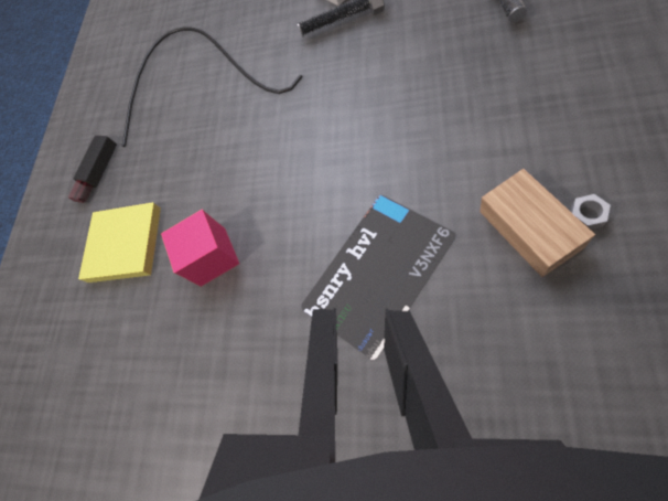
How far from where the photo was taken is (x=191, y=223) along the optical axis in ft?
0.847

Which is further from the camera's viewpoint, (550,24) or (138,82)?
(138,82)

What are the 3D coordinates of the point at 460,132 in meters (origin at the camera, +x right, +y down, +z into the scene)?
(0.079, -0.074, 0.267)

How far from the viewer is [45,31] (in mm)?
1548

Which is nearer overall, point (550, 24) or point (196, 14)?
point (550, 24)

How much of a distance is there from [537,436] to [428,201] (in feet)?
0.438

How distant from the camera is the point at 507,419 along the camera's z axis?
20.7 cm

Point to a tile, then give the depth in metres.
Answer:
[120,243], 0.294 metres

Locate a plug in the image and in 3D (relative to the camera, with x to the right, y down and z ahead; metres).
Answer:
(92, 168), at (-0.187, -0.064, 0.323)

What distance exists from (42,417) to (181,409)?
100 mm

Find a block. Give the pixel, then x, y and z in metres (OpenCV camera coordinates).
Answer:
(535, 222), at (0.102, -0.015, 0.218)

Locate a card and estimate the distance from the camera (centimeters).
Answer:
[379,272], 24.8 centimeters

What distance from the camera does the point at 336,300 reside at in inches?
9.78

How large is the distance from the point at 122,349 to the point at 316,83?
0.747 feet

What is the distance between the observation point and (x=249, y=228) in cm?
28.2

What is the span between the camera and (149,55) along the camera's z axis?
0.371 m

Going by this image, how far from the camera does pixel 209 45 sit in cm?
35.7

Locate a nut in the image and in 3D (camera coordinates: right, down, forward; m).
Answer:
(593, 204), at (0.138, -0.024, 0.228)

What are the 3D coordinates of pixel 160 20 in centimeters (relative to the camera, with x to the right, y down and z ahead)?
(-16.2, -21.5, 38.7)

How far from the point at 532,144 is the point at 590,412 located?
14.7cm

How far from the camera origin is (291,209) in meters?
0.279
